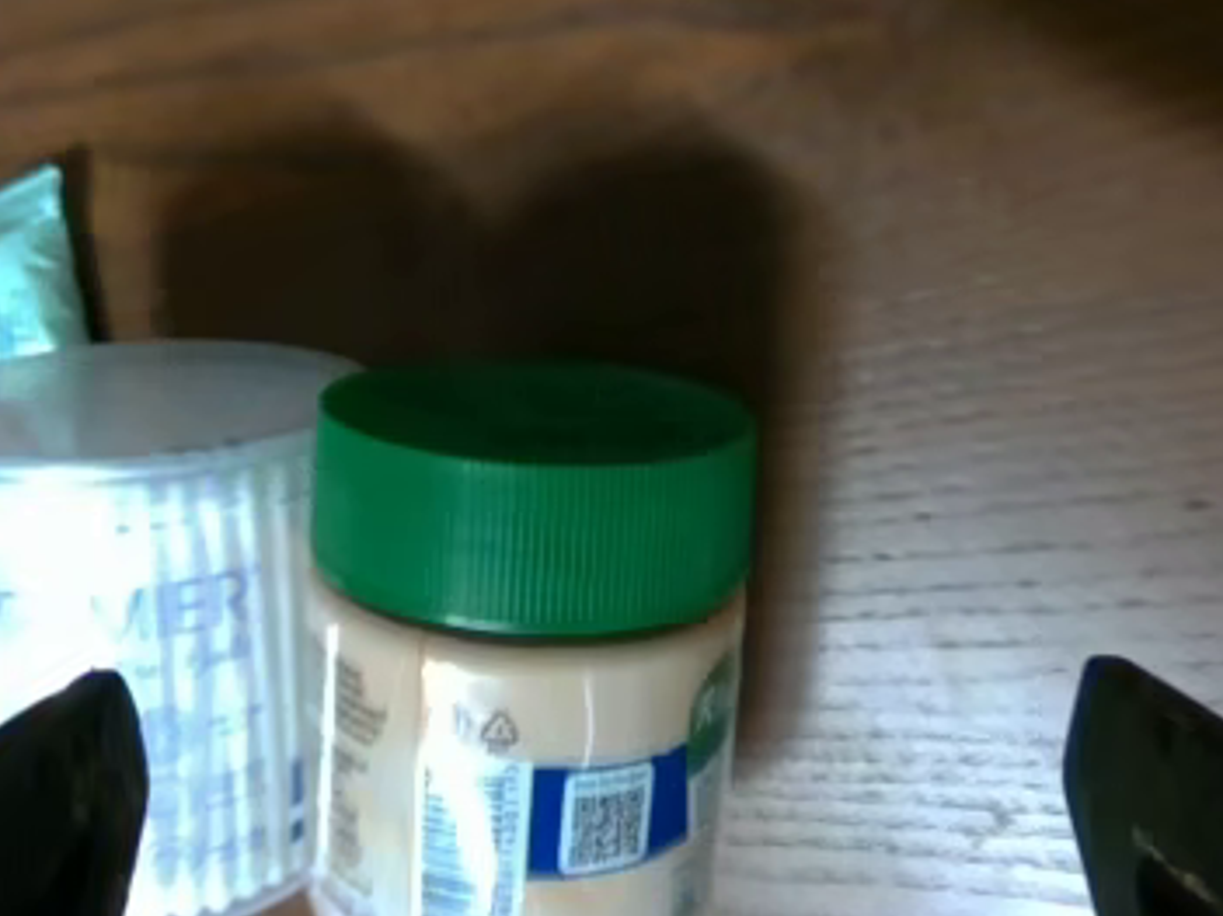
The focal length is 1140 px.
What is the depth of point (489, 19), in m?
0.203
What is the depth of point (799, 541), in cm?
19.3
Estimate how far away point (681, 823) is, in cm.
15.9
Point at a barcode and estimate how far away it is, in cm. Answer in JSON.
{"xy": [608, 795], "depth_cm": 15.1}
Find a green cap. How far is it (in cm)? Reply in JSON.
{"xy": [531, 510], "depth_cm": 14.2}
